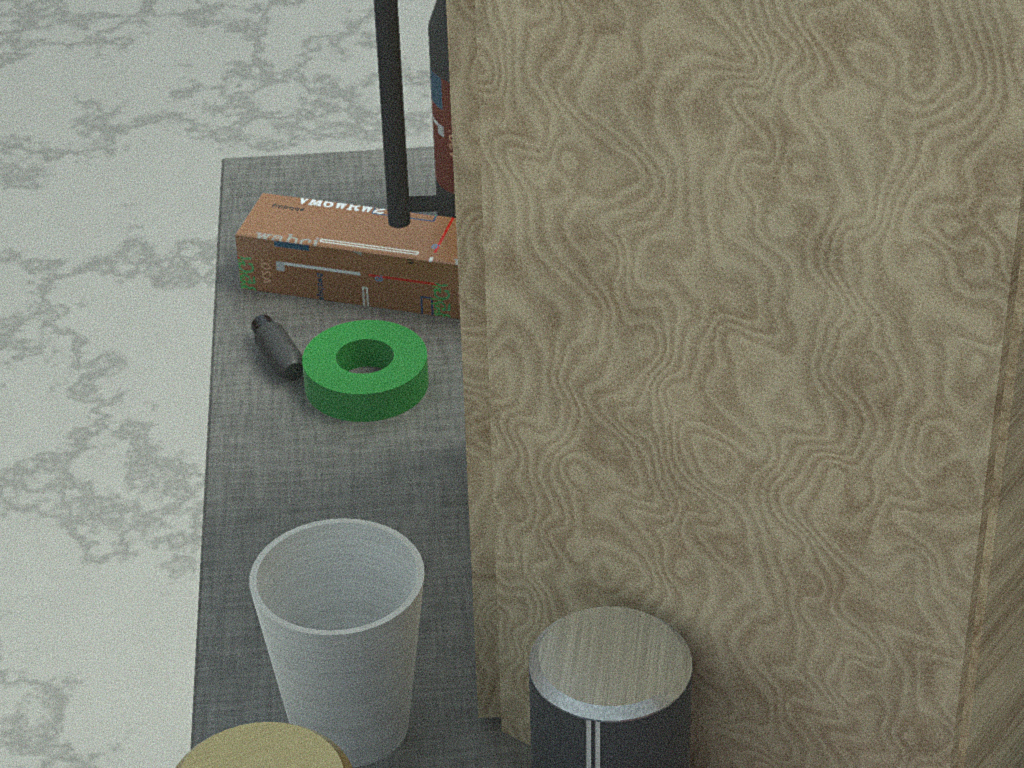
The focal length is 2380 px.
i need the depth for the spot at [249, 231]
Give it in m.
1.36 meters
Please determine whether the plug at [277, 348] is closer to the camera than the cup at [346, 665].
no
What distance is the spot at [530, 350] from the camera at? Give it in m.
0.95 meters
Estimate how far from the lens the spot at [398, 413] is. Give it in m.
1.29 meters
